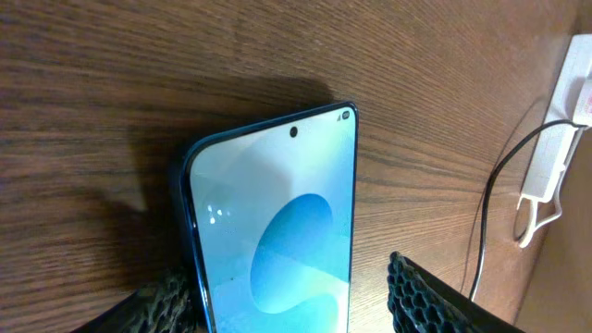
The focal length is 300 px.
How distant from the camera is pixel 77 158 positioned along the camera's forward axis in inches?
2.87

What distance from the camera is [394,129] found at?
6.25 inches

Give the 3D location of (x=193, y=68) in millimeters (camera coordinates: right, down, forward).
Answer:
(-29, -28, 85)

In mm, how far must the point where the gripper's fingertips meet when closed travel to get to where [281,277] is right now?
15

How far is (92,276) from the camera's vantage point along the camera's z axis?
0.267ft

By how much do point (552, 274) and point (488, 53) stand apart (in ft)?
2.413

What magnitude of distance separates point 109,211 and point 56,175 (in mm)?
15

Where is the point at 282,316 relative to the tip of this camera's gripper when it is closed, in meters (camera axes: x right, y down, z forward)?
(-0.004, 0.023, 0.018)

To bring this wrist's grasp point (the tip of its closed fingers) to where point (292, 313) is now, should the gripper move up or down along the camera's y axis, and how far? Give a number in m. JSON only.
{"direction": "down", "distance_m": 0.024}

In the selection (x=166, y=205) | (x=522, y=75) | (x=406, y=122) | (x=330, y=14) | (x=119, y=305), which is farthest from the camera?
(x=522, y=75)

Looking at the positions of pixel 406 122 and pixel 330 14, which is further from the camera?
pixel 406 122

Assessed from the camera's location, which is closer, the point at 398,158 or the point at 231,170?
the point at 231,170

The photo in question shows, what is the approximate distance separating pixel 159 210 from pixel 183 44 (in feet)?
0.157

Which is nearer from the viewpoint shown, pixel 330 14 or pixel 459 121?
pixel 330 14

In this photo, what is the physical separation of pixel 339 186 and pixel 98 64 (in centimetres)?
8.6

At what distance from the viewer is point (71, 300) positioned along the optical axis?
0.079 m

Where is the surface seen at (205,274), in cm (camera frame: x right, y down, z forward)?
(-2.6, 3.0, 8.4)

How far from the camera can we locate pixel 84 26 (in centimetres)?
6.8

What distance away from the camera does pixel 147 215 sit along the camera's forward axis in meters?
0.087

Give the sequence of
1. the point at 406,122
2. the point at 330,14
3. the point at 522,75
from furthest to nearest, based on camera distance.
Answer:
the point at 522,75 > the point at 406,122 > the point at 330,14

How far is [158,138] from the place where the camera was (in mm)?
84

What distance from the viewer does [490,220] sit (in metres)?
0.325

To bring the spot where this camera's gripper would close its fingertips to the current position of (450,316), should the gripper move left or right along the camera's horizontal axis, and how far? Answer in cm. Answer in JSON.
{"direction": "right", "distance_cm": 3.4}

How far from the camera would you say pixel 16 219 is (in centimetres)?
6.8

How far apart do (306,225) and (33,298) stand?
0.079m

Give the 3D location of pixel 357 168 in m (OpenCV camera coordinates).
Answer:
(0.029, 0.001, 0.145)

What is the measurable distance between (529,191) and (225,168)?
1.433ft
